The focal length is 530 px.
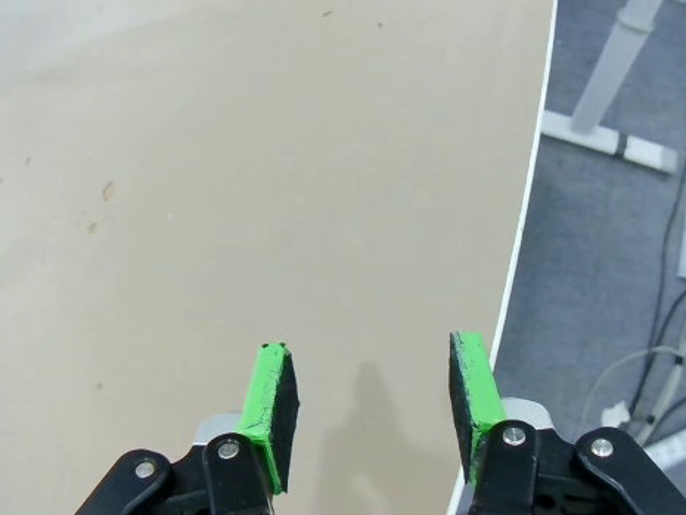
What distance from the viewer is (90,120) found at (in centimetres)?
30.3

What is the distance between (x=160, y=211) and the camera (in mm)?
277

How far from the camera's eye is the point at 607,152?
1.106 meters

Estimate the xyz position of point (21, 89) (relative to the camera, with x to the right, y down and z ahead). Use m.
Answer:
(-0.233, -0.119, 0.324)

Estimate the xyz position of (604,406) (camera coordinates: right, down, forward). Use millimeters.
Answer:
(542, 315, 997)

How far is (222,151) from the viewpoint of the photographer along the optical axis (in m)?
0.280

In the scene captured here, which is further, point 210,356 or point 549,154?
point 549,154

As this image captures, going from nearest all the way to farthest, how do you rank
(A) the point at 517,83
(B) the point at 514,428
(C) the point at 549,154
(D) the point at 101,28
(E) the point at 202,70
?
(B) the point at 514,428 < (A) the point at 517,83 < (E) the point at 202,70 < (D) the point at 101,28 < (C) the point at 549,154

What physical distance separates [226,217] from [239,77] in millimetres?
85

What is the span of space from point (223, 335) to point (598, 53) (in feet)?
4.323

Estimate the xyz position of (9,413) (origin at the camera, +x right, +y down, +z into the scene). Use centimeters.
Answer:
(-19.7, 9.2, 26.4)

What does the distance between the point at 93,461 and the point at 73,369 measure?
5.1 centimetres

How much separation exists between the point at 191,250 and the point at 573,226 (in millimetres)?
1020

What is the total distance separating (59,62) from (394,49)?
23.3 centimetres

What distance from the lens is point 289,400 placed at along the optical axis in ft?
0.432

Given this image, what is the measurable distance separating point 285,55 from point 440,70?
8.8 cm

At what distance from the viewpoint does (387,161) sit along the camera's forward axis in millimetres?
263

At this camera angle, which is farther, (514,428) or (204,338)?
(204,338)

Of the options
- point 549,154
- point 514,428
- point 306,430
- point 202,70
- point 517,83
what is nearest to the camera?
point 514,428

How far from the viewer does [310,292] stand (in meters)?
0.253

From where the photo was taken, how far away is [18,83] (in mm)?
327

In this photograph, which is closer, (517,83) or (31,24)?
(517,83)

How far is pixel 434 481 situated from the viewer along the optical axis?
22.3 cm
